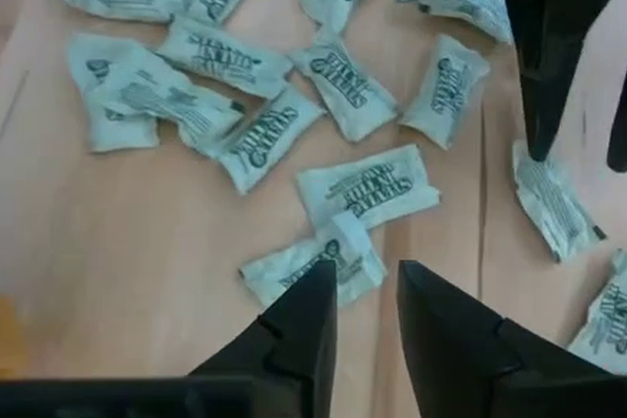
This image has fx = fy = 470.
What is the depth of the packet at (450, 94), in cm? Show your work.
Physical size ≈ 2.3 cm
Edges: (423, 80), (466, 102)
Size in pixels = sqrt((466 - 423)^2 + (102 - 80)^2) = 48 px
Distance from the camera = focal length * physical size / size in pixels = 470 * 2.3 / 48 = 22.5 cm
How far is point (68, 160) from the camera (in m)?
0.19
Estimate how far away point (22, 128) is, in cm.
19.3
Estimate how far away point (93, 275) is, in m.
0.18
